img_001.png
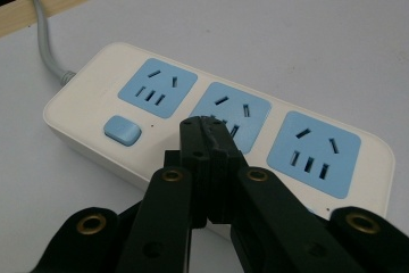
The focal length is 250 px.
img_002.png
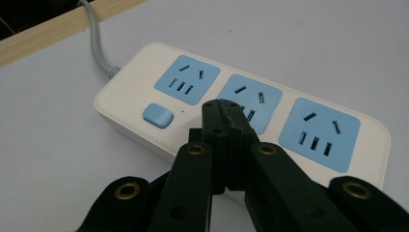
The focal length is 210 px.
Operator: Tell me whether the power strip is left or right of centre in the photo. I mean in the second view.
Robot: right
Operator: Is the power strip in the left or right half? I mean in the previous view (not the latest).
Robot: left
